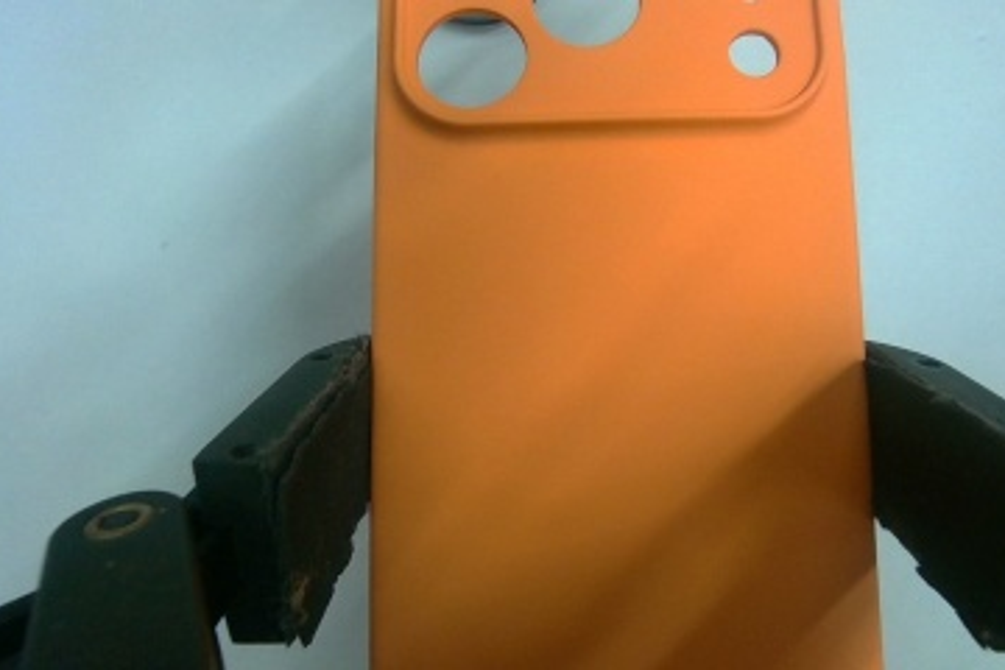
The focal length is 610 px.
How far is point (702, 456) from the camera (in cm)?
8.2
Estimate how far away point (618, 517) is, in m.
0.082
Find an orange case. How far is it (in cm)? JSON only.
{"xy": [621, 462], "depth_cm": 8.2}
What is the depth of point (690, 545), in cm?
8.2
